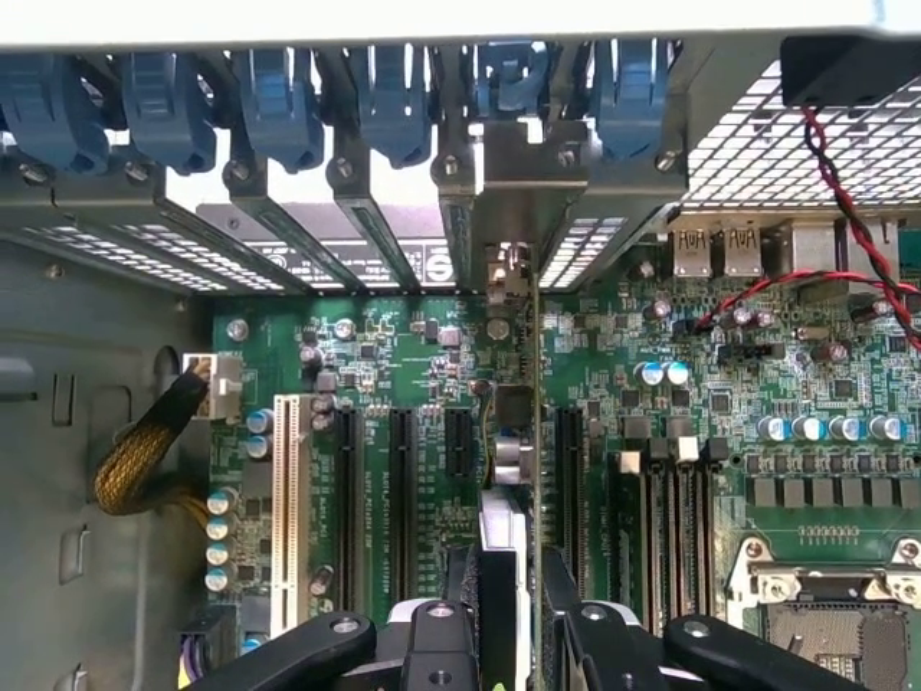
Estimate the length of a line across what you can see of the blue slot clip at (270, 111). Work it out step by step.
True size ≈ 1.2 cm
Edges: (245, 116), (315, 103)
Apparent size = √((315 - 245)² + (116 - 103)²) = 71 px
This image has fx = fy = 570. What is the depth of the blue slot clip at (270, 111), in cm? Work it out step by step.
Depth = focal length × true size / apparent size = 570 × 1.2 / 71 = 9.6 cm
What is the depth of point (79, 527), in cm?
15.7
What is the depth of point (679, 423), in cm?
21.0
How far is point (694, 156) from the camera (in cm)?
14.1
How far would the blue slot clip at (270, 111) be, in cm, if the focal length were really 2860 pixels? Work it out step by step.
Depth = focal length × true size / apparent size = 2860 × 1.2 / 71 = 48.3 cm
